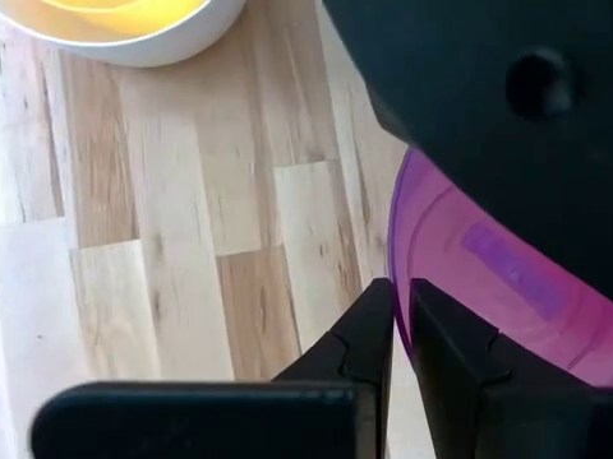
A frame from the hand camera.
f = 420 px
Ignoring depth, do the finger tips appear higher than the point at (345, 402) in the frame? yes
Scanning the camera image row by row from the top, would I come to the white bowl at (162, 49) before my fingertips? yes
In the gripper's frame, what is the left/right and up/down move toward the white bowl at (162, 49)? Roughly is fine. left: 12 cm; up: 7 cm
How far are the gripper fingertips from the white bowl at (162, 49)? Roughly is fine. 21 cm
